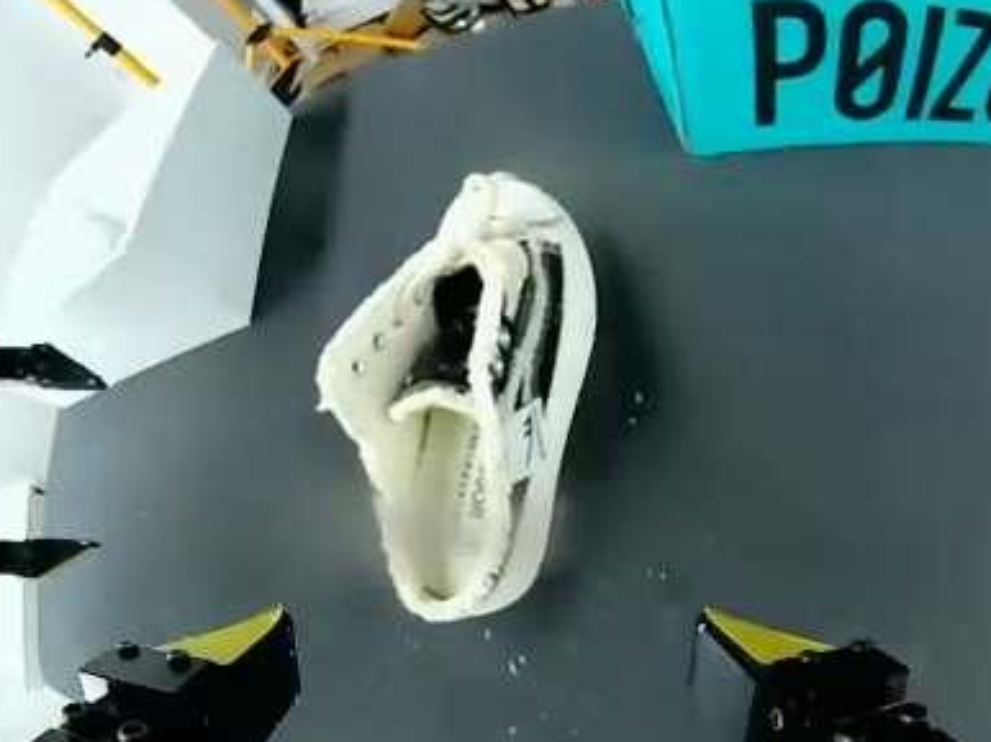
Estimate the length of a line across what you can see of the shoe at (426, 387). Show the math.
Physical size: about 13.5 cm
Opposite edges: (320, 363), (570, 421)
Size in pixels = sqrt((570 - 320)^2 + (421 - 363)^2) = 257 px
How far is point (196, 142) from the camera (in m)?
0.370
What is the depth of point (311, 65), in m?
1.788
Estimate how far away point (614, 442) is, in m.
0.294
